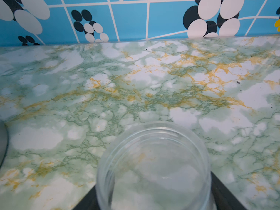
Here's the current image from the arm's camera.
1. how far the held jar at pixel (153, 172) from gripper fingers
85 mm
